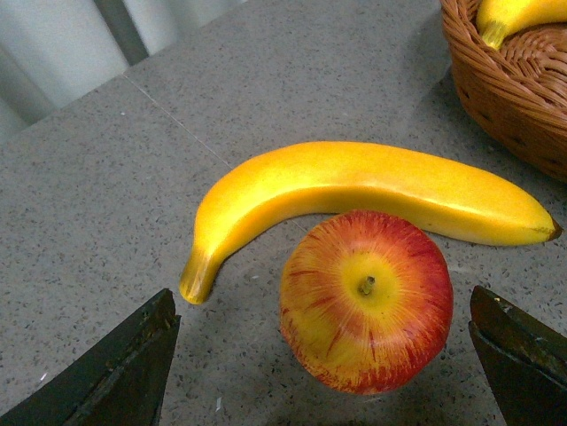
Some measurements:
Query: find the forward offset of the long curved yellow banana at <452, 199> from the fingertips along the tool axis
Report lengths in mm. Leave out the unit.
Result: 79
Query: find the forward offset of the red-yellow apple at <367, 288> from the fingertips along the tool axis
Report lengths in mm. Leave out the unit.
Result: 20
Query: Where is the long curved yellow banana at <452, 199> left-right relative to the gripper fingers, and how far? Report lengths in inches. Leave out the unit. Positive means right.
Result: 3.0
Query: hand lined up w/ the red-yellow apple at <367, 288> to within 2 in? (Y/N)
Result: Y
